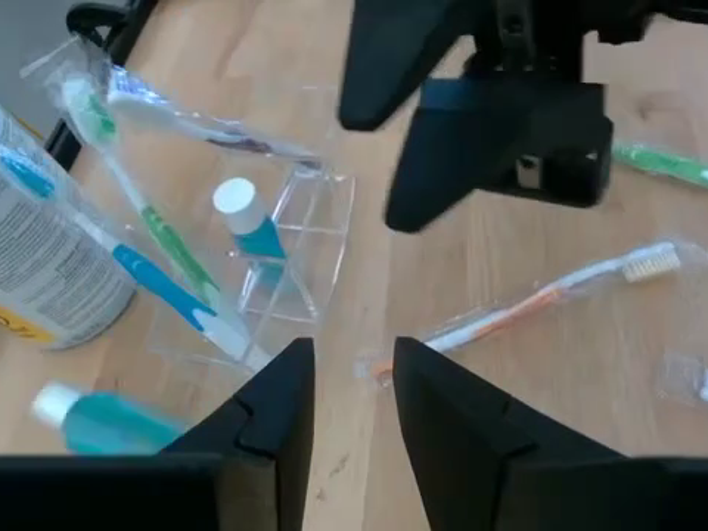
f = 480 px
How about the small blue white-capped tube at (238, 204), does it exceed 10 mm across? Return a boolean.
true
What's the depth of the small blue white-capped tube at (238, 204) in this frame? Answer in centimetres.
23.8 cm
